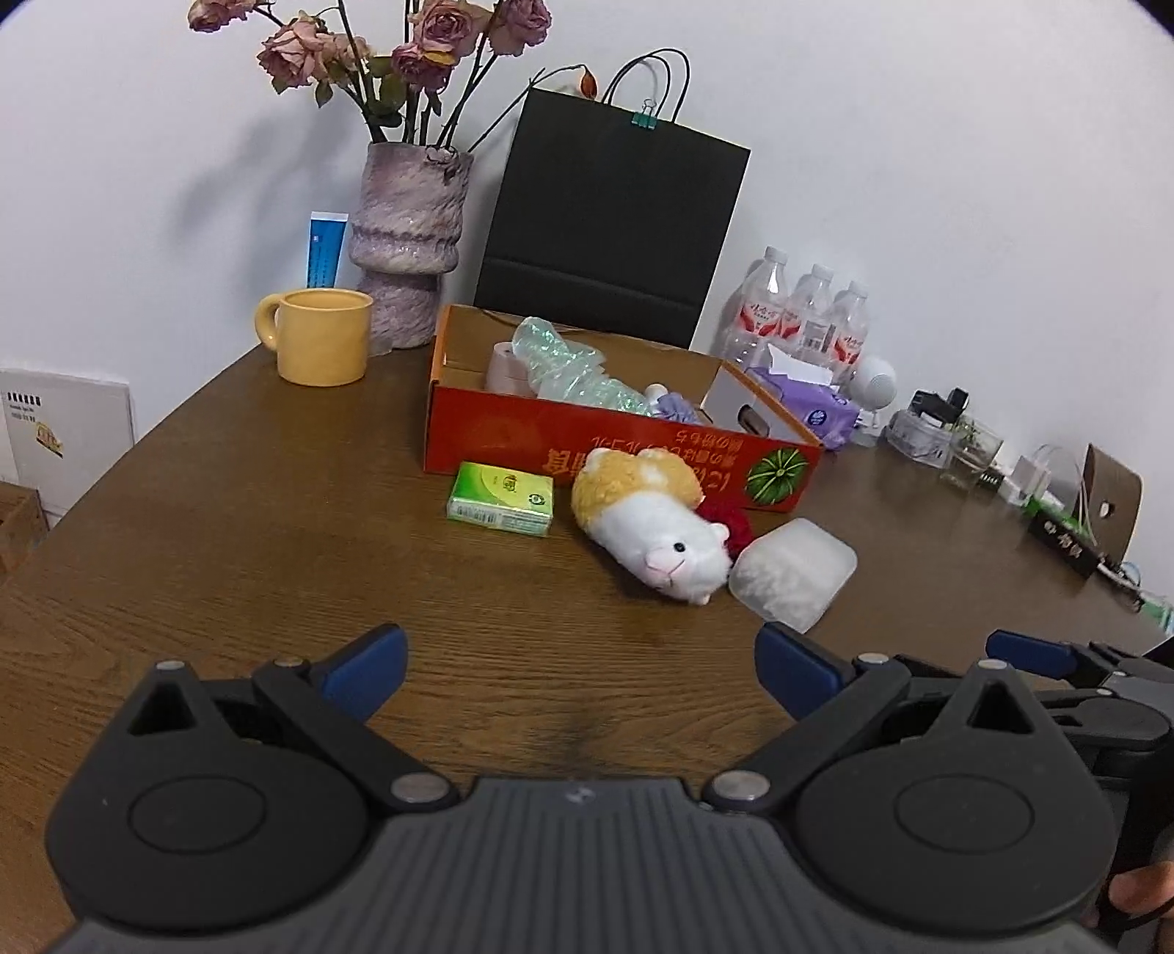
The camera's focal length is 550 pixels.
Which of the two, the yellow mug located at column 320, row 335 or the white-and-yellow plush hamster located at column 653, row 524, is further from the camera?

The farther one is the yellow mug.

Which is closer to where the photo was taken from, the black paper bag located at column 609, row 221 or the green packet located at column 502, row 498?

It looks like the green packet is nearer.

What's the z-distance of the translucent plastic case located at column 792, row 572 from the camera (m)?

About 0.326 meters from the camera.

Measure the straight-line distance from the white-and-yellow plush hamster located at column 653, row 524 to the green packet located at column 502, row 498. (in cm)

Around 9.9 centimeters, point to point.

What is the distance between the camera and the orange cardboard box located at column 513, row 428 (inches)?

Roughly 15.1 inches.

